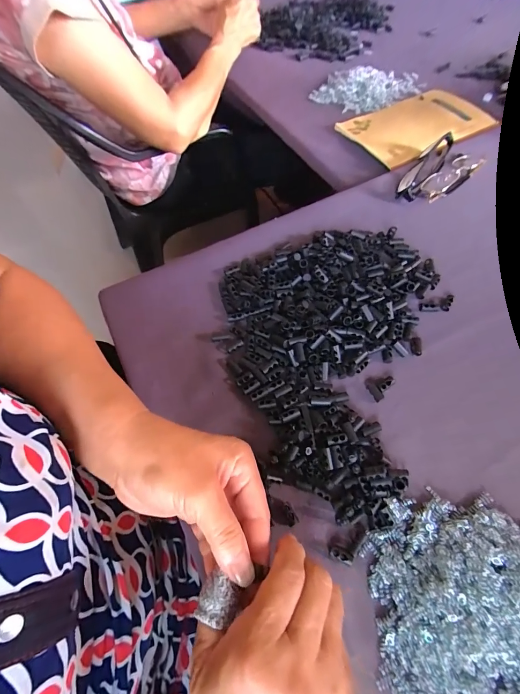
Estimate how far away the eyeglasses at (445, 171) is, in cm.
43.5
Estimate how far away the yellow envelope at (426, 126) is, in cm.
52.1
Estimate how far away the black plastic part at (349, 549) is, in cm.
25.5
